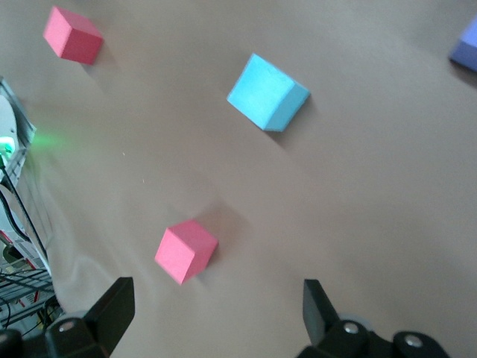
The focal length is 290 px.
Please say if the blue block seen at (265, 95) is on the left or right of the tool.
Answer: Right.
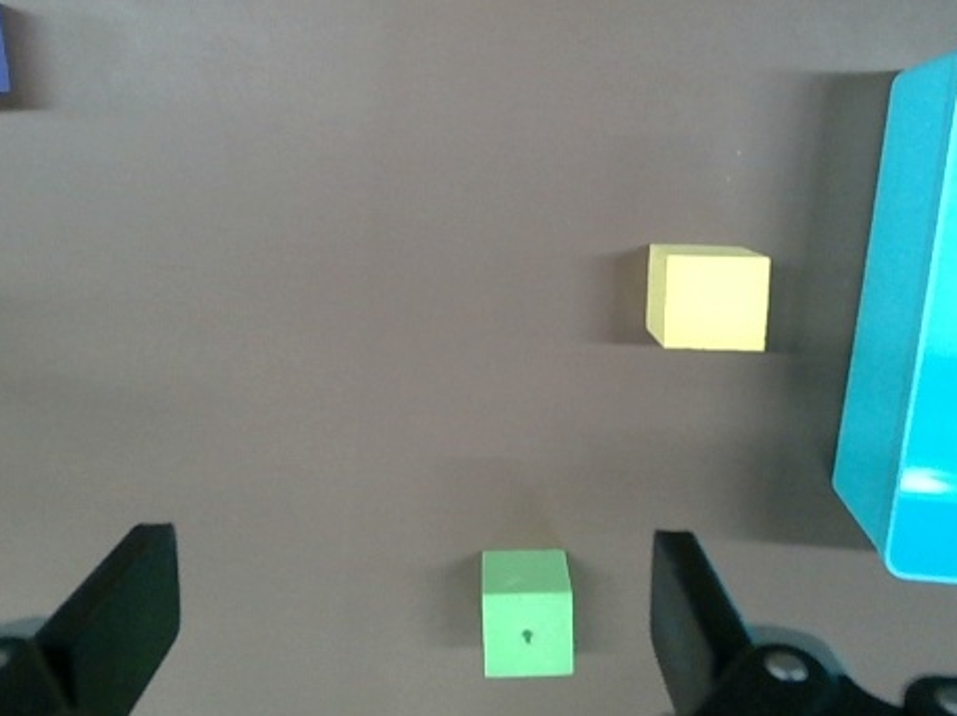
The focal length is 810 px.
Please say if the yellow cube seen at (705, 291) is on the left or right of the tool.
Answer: Right.
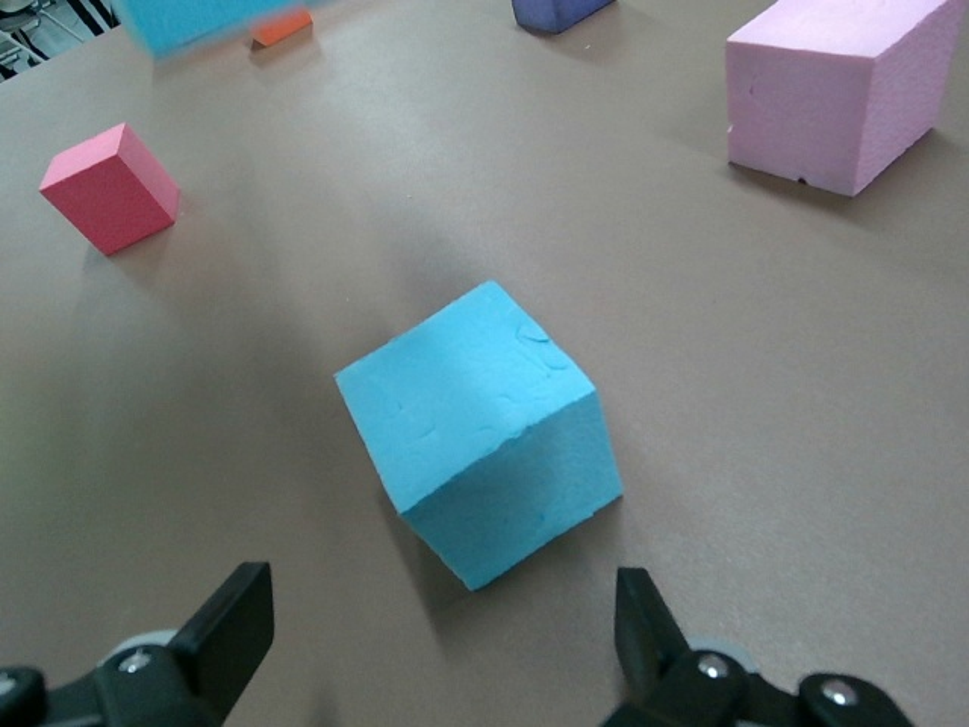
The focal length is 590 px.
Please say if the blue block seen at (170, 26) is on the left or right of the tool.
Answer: Left.
